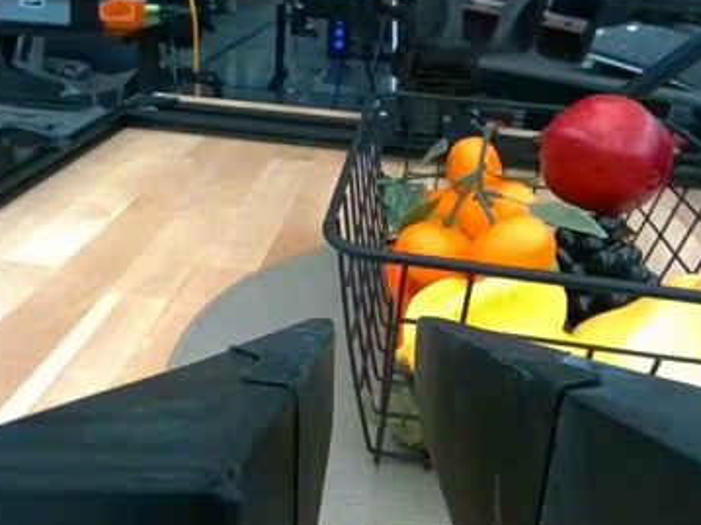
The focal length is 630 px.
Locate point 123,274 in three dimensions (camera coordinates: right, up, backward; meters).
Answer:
(-0.169, -0.009, -0.463)

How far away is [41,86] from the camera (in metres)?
3.248

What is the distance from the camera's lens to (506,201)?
378 millimetres

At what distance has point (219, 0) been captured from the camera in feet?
10.744

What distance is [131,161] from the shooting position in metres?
0.656

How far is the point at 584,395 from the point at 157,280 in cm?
43.0

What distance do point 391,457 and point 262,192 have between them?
0.345m

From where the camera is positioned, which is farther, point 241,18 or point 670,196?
point 241,18

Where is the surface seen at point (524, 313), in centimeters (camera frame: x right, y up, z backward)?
(8.0, -2.3, -30.0)

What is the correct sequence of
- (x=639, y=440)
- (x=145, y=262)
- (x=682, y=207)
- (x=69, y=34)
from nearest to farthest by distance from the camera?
(x=639, y=440) → (x=145, y=262) → (x=682, y=207) → (x=69, y=34)

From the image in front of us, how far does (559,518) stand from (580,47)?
0.523 meters

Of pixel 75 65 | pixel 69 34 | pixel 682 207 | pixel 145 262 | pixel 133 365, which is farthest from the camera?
pixel 75 65

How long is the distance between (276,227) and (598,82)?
0.608 meters

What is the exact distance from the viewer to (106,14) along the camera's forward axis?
1833 millimetres

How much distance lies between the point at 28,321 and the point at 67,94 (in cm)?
312.6

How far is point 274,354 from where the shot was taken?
7.8cm

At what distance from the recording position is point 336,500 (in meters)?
0.307

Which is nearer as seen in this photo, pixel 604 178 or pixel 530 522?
pixel 530 522

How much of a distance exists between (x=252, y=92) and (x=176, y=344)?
3225 mm

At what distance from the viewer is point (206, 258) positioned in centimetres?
49.4

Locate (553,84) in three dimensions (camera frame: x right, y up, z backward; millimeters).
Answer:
(304, 268, -957)

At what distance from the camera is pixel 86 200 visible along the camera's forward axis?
22.26 inches
